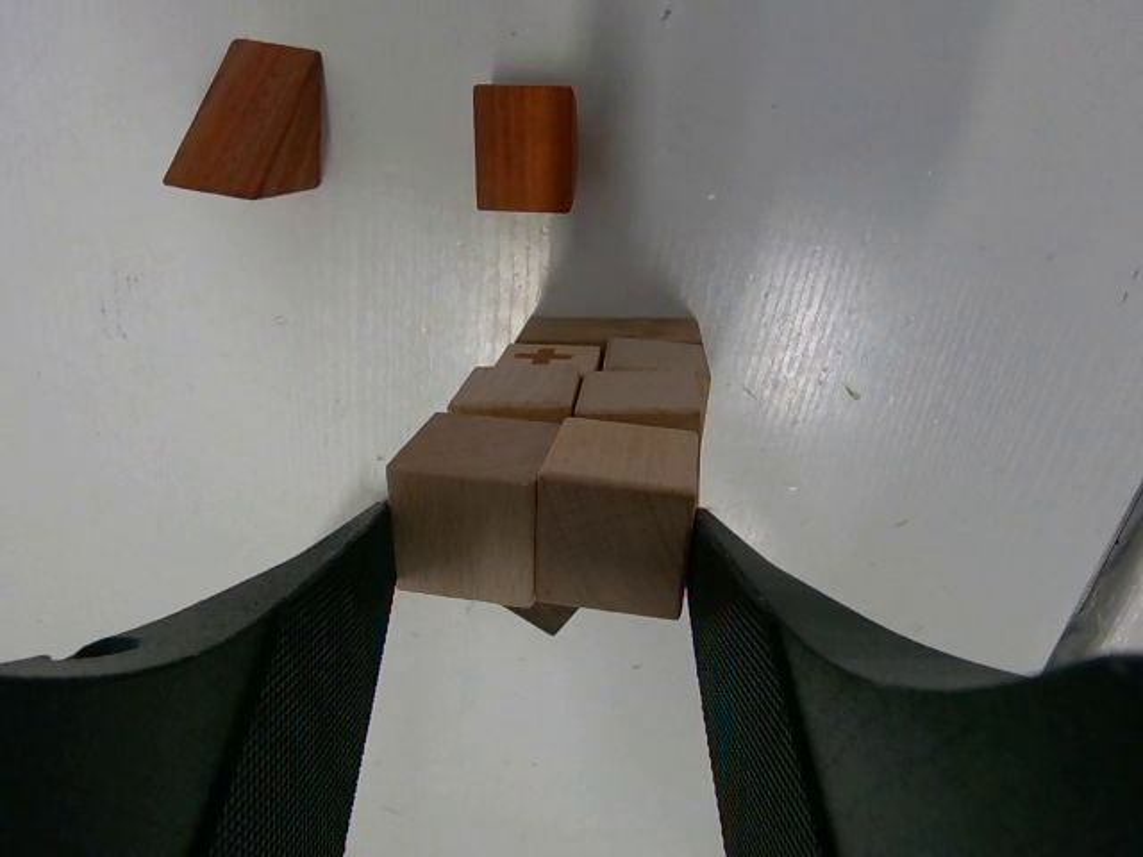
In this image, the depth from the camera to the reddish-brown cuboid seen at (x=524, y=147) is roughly 21 centimetres.
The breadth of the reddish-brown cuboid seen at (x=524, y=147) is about 3 centimetres.
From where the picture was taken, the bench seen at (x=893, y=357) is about 24 centimetres away.
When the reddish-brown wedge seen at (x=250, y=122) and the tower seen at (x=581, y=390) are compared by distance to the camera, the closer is the tower.
